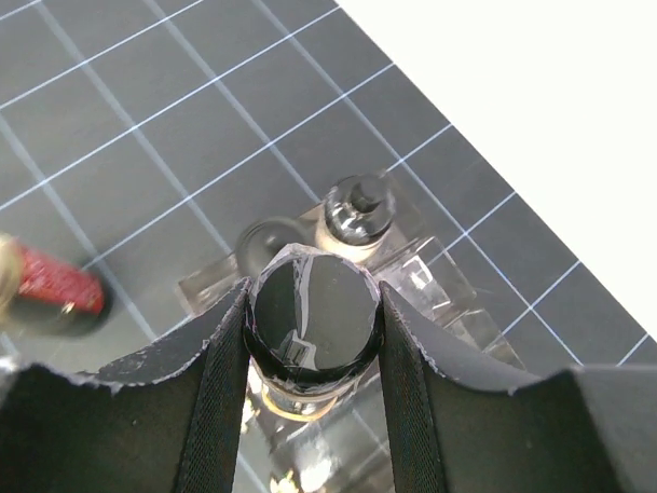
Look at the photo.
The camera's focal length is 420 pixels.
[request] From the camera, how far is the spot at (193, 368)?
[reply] The camera is 0.076 metres from the spot at (193, 368).
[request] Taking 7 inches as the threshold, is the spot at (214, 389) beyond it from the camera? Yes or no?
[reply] No
